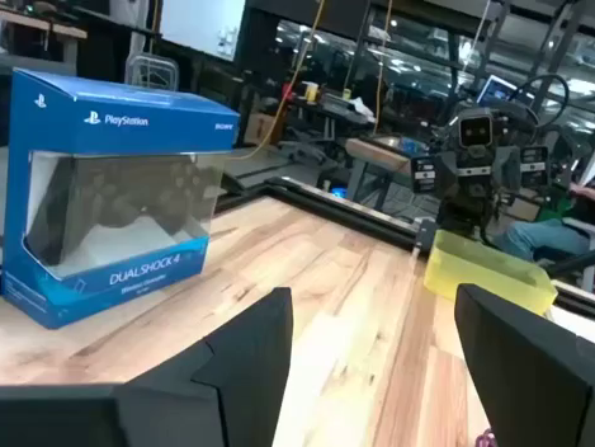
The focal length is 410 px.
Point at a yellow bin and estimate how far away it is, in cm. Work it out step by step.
Position in the image: (463, 262)
Endpoints: (429, 258), (551, 303)
Size in the image = √((551 − 429)² + (303 − 258)²) = 130 px
True size ≈ 17.8 cm
Depth = focal length × true size / size in the image = 410 × 17.8 / 130 = 56.1 cm
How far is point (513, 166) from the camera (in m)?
0.527
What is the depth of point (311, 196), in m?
0.838
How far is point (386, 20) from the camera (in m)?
4.260
